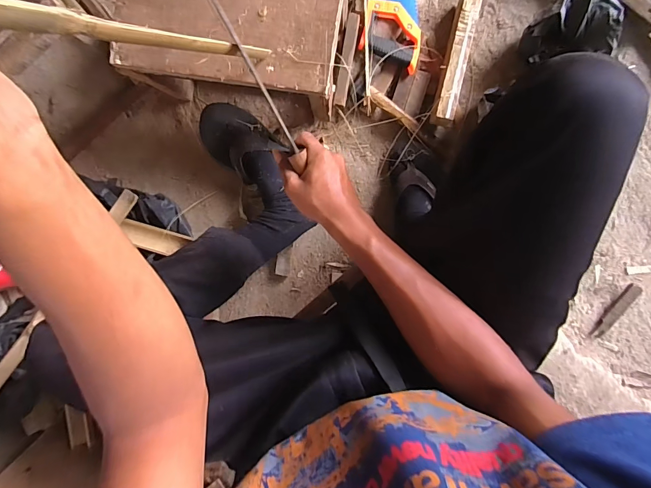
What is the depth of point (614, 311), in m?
0.78
